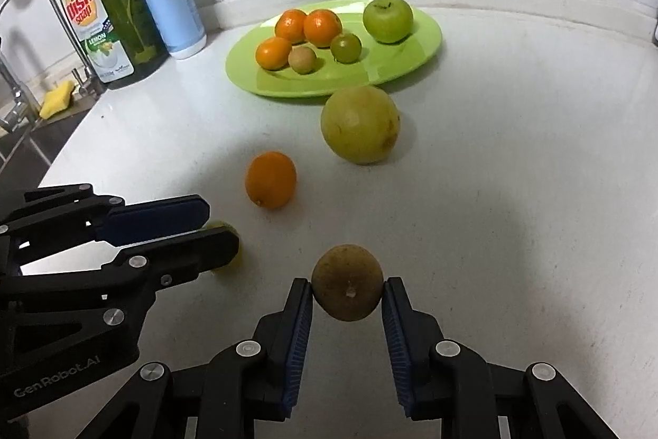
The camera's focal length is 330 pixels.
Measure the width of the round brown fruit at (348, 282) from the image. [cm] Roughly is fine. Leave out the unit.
3

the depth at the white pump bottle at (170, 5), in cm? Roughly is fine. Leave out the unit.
31

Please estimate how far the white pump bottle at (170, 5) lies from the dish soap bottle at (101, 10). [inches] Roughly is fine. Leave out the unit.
4

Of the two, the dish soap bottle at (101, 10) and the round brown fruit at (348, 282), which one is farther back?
dish soap bottle

